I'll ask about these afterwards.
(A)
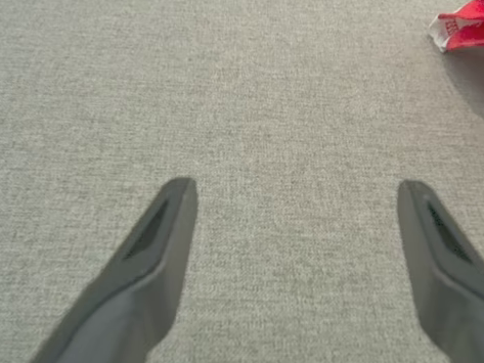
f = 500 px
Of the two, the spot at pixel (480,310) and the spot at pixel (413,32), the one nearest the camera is the spot at pixel (480,310).
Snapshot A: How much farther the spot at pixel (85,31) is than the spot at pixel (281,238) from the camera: eight centimetres.
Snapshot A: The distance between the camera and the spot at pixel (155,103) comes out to twenty-two centimetres.
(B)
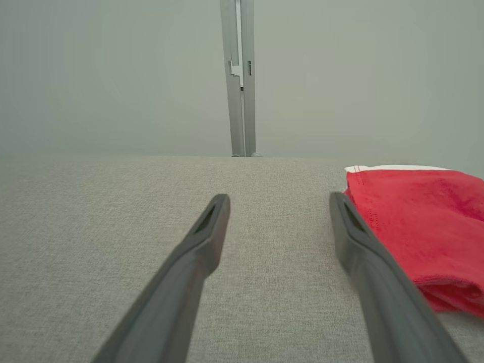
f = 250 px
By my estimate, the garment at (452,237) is twenty centimetres from the camera.
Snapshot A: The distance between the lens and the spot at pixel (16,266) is seventeen centimetres.
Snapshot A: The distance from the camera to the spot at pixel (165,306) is nine centimetres.
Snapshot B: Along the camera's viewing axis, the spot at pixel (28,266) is twenty-five centimetres out.
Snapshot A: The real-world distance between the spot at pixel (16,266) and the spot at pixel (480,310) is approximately fourteen centimetres.
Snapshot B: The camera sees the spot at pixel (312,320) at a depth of nineteen centimetres.
